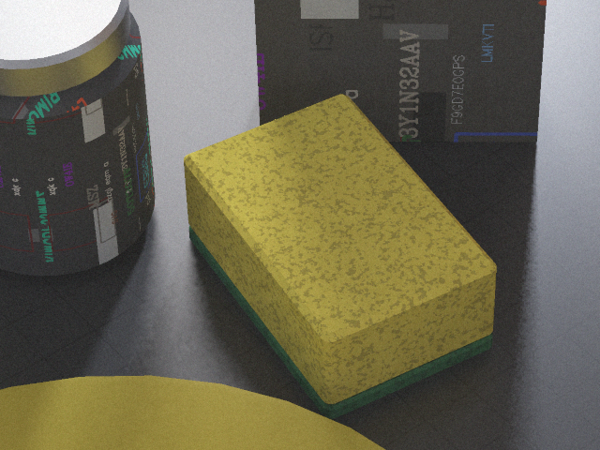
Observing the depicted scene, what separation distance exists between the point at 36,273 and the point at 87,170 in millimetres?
47

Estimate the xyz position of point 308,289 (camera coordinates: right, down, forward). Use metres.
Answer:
(0.003, 0.020, 0.726)

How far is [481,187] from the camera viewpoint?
811mm

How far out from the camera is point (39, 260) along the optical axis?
2.534 ft

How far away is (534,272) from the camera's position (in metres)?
0.78

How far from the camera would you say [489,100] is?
2.665 ft

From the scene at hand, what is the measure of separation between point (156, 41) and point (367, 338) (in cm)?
19.5

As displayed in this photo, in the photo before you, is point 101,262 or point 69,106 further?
point 101,262

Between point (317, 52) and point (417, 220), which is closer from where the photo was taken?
point (417, 220)

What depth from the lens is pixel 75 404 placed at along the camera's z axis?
0.72 meters

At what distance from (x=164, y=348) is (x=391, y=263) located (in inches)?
3.25

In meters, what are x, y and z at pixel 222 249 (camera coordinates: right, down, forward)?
(-0.025, 0.008, 0.768)

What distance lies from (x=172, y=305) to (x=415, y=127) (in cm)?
11.2

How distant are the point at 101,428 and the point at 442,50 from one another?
0.18 metres

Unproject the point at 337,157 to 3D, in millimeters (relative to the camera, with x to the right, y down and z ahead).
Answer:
(12, -22, 767)

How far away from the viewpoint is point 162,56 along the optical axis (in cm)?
86.3

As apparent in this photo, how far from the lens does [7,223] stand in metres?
0.76

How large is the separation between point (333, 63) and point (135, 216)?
0.284 ft

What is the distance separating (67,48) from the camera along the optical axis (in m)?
0.72

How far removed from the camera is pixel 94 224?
0.77 m
